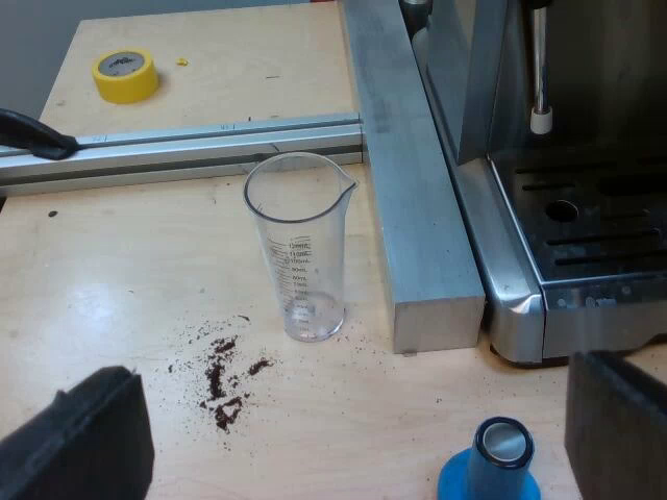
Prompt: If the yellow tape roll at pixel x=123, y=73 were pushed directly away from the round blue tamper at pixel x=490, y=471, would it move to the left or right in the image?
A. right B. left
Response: B.

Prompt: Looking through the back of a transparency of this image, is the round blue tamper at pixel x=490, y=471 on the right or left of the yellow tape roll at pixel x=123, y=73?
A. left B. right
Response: A.

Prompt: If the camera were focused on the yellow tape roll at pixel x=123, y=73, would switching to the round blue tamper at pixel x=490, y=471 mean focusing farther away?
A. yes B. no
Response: B.

